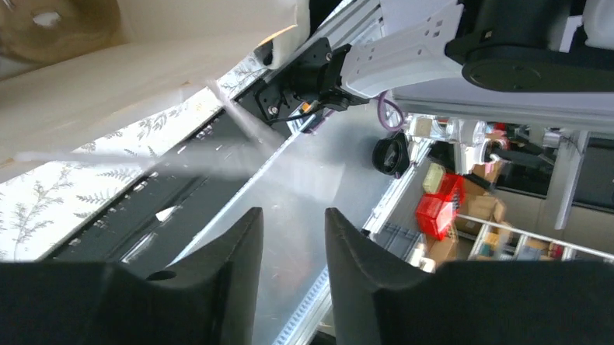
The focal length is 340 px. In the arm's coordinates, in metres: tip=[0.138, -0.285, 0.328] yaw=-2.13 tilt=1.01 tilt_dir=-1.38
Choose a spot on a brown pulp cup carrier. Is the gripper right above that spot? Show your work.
Brown pulp cup carrier: at (54, 12)
Where the gripper would land: (69, 133)
Error right in the picture ≈ 0.004 m
Error up in the picture ≈ 0.118 m
Picture right, in the arm's axes = (cos(yaw), sin(yaw)) = (cos(-2.13), sin(-2.13)) = (-0.531, -0.848)
Picture up, in the arm's axes = (-sin(yaw), cos(yaw)) = (0.848, -0.531)
Move = error right * picture right + error up * picture up = 0.004 * (-0.531, -0.848) + 0.118 * (0.848, -0.531) = (0.098, -0.066) m
Target = tip + move = (0.138, -0.285) + (0.098, -0.066) = (0.236, -0.351) m
Distance to move = sqrt(0.098^2 + (-0.066)^2) = 0.118 m
Lined up (within 0.02 m)? 0.118 >= 0.02, so no
